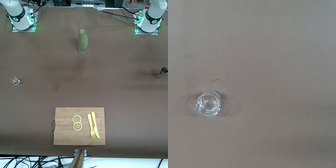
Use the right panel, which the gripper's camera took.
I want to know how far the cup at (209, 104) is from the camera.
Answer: approx. 561 mm
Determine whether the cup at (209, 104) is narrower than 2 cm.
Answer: no
